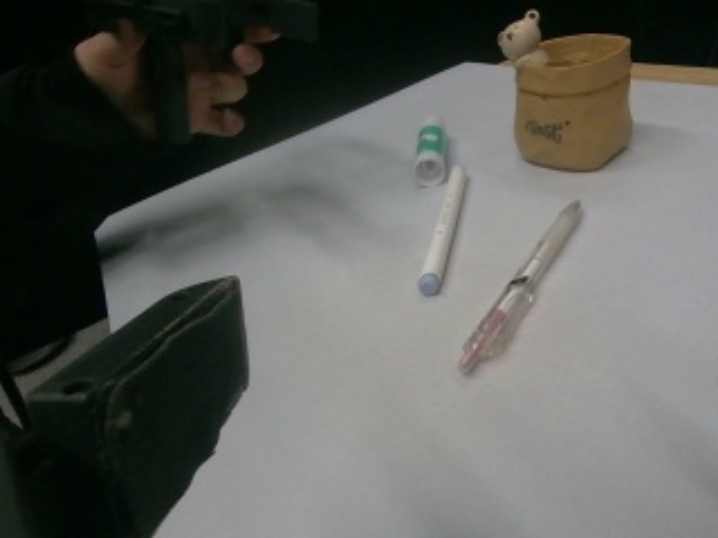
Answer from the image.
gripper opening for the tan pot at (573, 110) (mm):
74
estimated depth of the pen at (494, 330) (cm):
23.3
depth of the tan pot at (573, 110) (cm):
32.5
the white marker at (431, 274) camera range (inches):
10.8
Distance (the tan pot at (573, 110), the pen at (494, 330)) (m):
0.175
